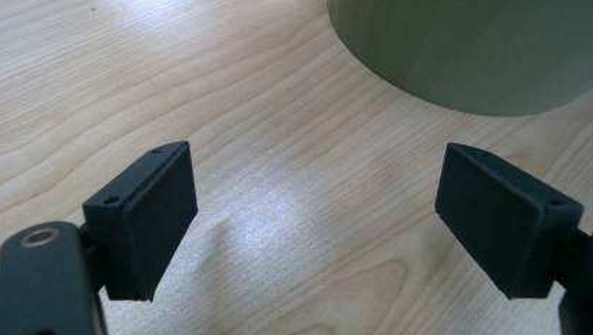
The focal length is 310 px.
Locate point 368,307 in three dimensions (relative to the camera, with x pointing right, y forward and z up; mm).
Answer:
(26, 111, -50)

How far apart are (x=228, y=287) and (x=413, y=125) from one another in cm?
10.9

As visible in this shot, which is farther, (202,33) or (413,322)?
(202,33)

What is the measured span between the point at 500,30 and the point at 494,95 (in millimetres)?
36

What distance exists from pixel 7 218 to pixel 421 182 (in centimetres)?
16.8

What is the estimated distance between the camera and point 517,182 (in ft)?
0.244

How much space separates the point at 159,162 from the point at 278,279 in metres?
0.060

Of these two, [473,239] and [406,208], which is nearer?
[473,239]

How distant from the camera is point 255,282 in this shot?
11.3 centimetres

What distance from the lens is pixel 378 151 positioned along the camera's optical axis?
5.54 inches

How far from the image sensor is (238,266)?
115mm

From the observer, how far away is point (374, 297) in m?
0.112

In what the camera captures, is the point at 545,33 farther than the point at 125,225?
Yes

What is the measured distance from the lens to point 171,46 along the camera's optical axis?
0.549 feet

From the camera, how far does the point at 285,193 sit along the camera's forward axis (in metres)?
0.129

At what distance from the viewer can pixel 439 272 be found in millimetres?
117

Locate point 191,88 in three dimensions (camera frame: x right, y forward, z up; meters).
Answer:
(-0.052, 0.154, 0.039)
